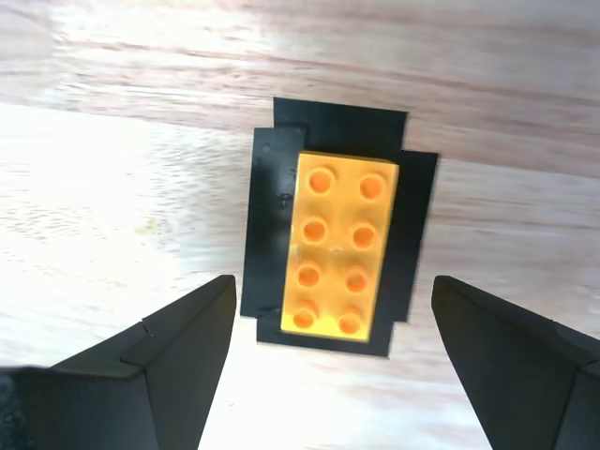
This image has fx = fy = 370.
To fit around the yellow brick, the fingers should spread 3.3 centimeters.
The distance between the camera and the yellow brick comes out to 12.5 centimeters.
Based on the photo, the length of the yellow brick is estimated at 6.6 centimeters.
